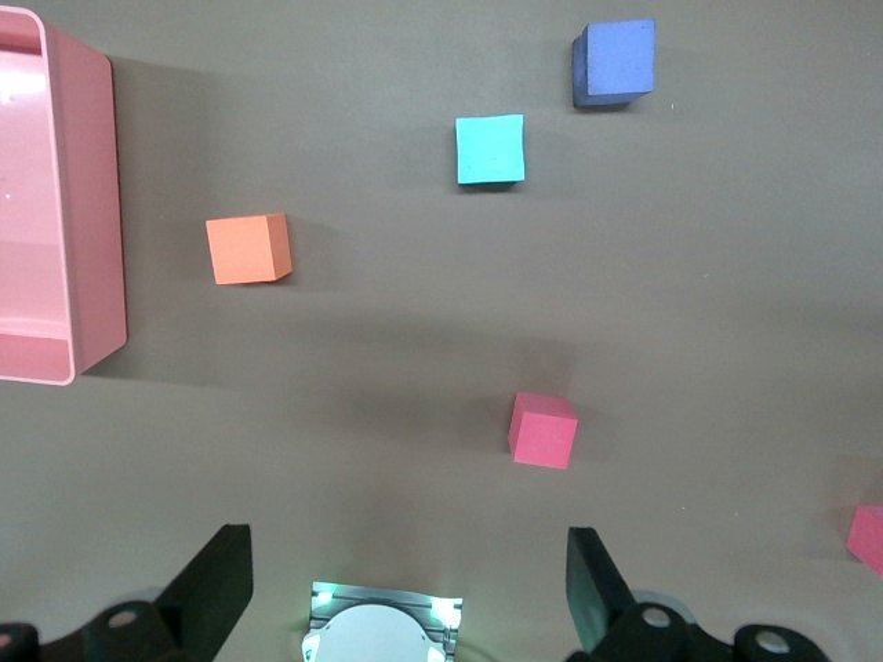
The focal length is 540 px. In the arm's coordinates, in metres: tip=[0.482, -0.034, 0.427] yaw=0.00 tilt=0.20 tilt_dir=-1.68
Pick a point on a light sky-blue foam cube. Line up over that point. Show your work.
Light sky-blue foam cube: pixel (489, 141)
Going straight down, the gripper lands at: (444, 279)
Offset right in the picture ~ 0.044 m
Offset up in the picture ~ 0.137 m
Picture right, in the arm's axes = (cos(yaw), sin(yaw)) = (cos(0.00), sin(0.00)) = (1.000, 0.000)
Picture up, in the arm's axes = (-sin(yaw), cos(yaw)) = (0.000, 1.000)
Move = offset right * picture right + offset up * picture up = 0.044 * (1.000, 0.000) + 0.137 * (0.000, 1.000) = (0.044, 0.137) m
Target = tip + move = (0.482, -0.034) + (0.044, 0.137) = (0.526, 0.103) m
Length of the move = sqrt(0.044**2 + 0.137**2) = 0.144 m
Lined up before the move (within 0.02 m)? 0.144 >= 0.02, so no
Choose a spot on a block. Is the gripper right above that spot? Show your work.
Block: pixel (250, 247)
Going straight down, the gripper lands at: (444, 279)
Offset right in the picture ~ -0.184 m
Offset up in the picture ~ 0.045 m
Picture right, in the arm's axes = (cos(yaw), sin(yaw)) = (cos(0.00), sin(0.00)) = (1.000, 0.000)
Picture up, in the arm's axes = (-sin(yaw), cos(yaw)) = (0.000, 1.000)
Move = offset right * picture right + offset up * picture up = -0.184 * (1.000, 0.000) + 0.045 * (0.000, 1.000) = (-0.184, 0.045) m
Target = tip + move = (0.482, -0.034) + (-0.184, 0.045) = (0.298, 0.011) m
Length of the move = sqrt((-0.184)**2 + 0.045**2) = 0.189 m
Lined up (within 0.02 m)? 0.189 >= 0.02, so no
